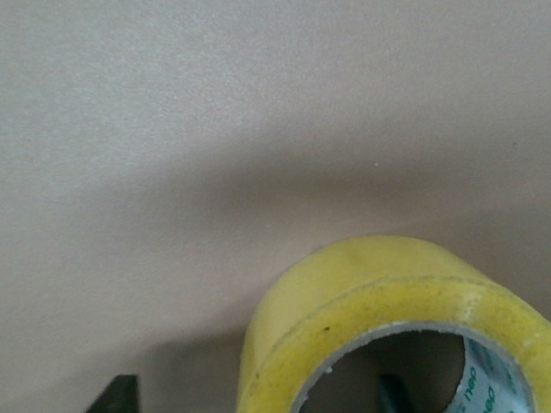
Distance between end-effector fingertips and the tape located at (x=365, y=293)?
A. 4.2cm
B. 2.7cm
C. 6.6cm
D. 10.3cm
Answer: C.
